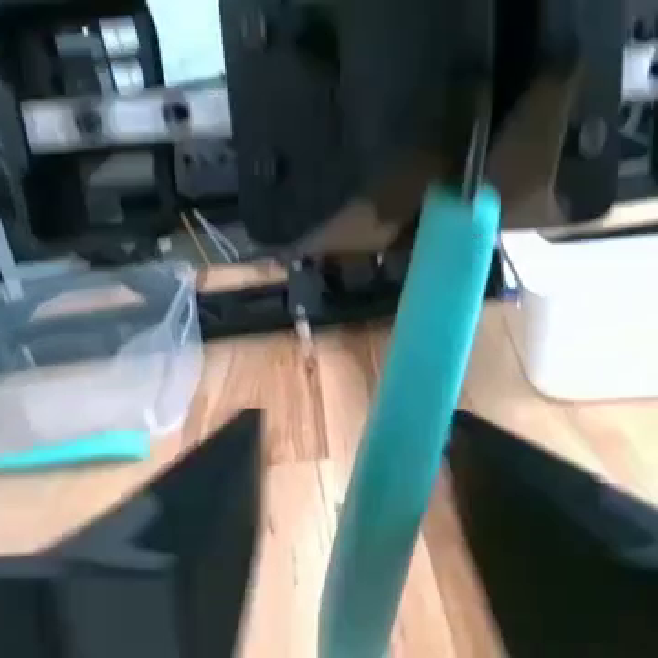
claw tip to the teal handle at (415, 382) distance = 4 centimetres
